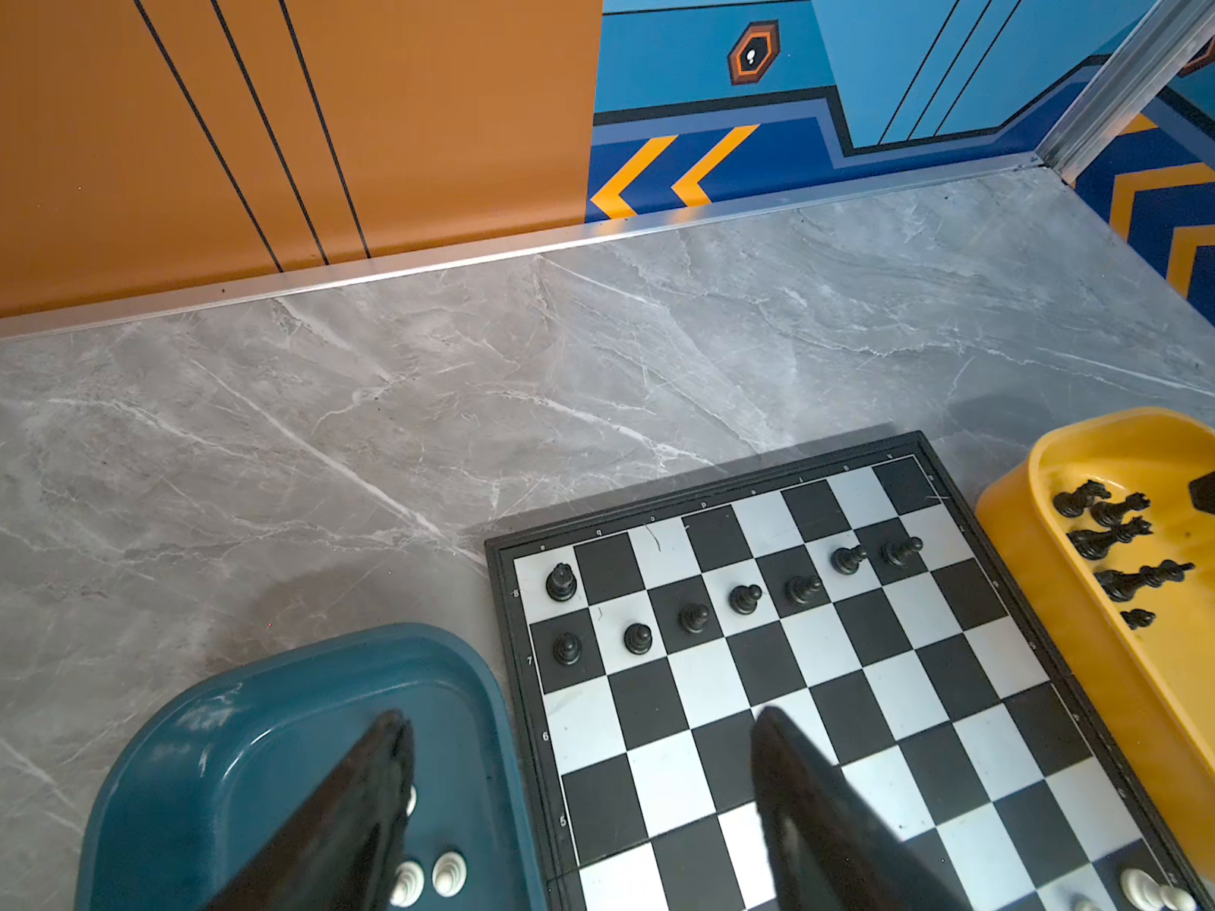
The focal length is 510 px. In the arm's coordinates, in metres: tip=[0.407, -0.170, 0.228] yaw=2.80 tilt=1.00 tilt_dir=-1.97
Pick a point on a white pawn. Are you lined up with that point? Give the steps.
White pawn: pixel (452, 871)
Where the gripper would land if lowered vertically: (547, 758)
Offset right in the picture ≈ -0.044 m
Offset up in the picture ≈ -0.044 m
Picture right, in the arm's axes = (cos(yaw), sin(yaw)) = (cos(2.80), sin(2.80)) = (-0.942, 0.335)
Picture up, in the arm's axes = (-sin(yaw), cos(yaw)) = (-0.335, -0.942)
Move = offset right × picture right + offset up × picture up = -0.044 × (-0.942, 0.335) + (-0.044) × (-0.335, -0.942) = (0.056, 0.027) m
Target = tip + move = (0.407, -0.170) + (0.056, 0.027) = (0.463, -0.143) m
Distance to move = √(0.056² + 0.027²) = 0.062 m
Lined up (within 0.02 m)? 0.062 ≥ 0.02, so no
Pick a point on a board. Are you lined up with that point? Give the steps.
Board: pixel (913, 666)
Where the gripper would land if lowered vertically: (547, 758)
Offset right in the picture ≈ 0.210 m
Offset up in the picture ≈ 0.041 m
Picture right, in the arm's axes = (cos(yaw), sin(yaw)) = (cos(2.80), sin(2.80)) = (-0.942, 0.335)
Picture up, in the arm's axes = (-sin(yaw), cos(yaw)) = (-0.335, -0.942)
Move = offset right × picture right + offset up × picture up = 0.210 × (-0.942, 0.335) + 0.041 × (-0.335, -0.942) = (-0.212, 0.032) m
Target = tip + move = (0.407, -0.170) + (-0.212, 0.032) = (0.195, -0.138) m
Distance to move = √((-0.212)² + 0.032²) = 0.214 m
Lined up (within 0.02 m)? 0.214 ≥ 0.02, so no
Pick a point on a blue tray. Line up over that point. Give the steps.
Blue tray: pixel (239, 748)
Where the gripper would land if lowered vertically: (547, 758)
Offset right in the picture ≈ -0.156 m
Offset up in the picture ≈ 0.005 m
Picture right, in the arm's axes = (cos(yaw), sin(yaw)) = (cos(2.80), sin(2.80)) = (-0.942, 0.335)
Picture up, in the arm's axes = (-sin(yaw), cos(yaw)) = (-0.335, -0.942)
Move = offset right × picture right + offset up × picture up = -0.156 × (-0.942, 0.335) + 0.005 × (-0.335, -0.942) = (0.145, -0.057) m
Target = tip + move = (0.407, -0.170) + (0.145, -0.057) = (0.552, -0.227) m
Distance to move = √(0.145² + (-0.057)²) = 0.156 m
Already lined up (within 0.02 m)? 0.156 ≥ 0.02, so no
